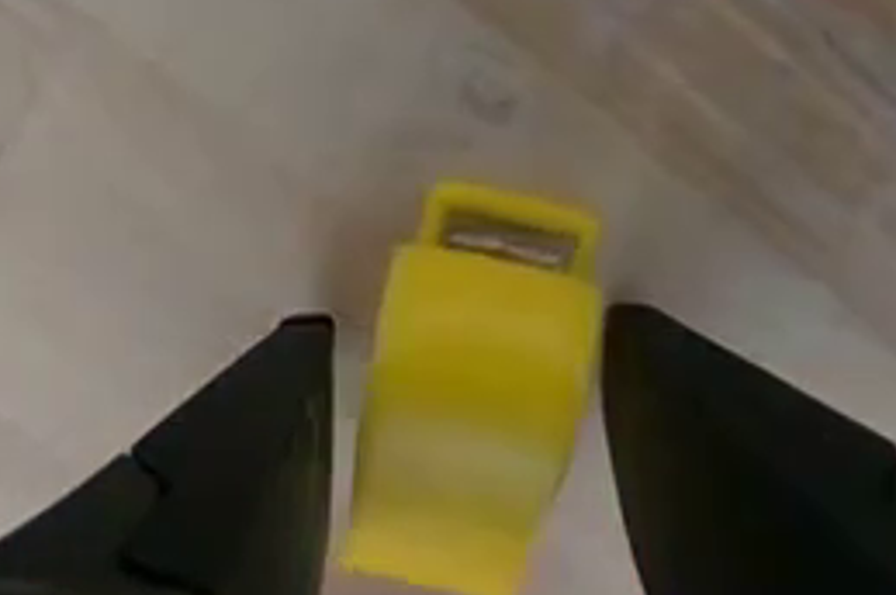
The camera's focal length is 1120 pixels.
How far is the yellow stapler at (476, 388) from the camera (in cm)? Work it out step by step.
Physical size ~ 3.7 cm
Edge pixels: (432, 590), (520, 192)
Size in pixels = sqrt((520 - 432)**2 + (590 - 192)**2) = 408 px
Depth = focal length * physical size / size in pixels = 1120 * 3.7 / 408 = 10.2 cm
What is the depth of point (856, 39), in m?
0.094
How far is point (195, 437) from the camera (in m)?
0.075
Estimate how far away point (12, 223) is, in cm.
11.5
